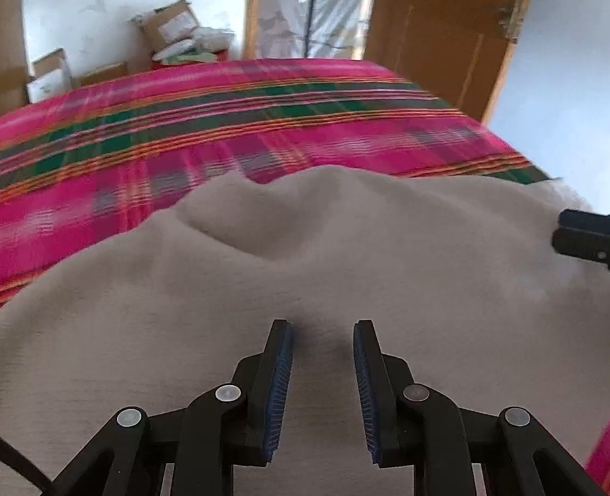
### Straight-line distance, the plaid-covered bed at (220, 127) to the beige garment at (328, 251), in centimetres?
23.0

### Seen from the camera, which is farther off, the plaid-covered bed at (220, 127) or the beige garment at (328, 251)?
plaid-covered bed

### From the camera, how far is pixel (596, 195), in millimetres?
979

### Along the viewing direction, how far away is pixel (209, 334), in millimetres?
131

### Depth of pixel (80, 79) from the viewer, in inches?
38.1

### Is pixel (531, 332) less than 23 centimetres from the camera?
Yes.

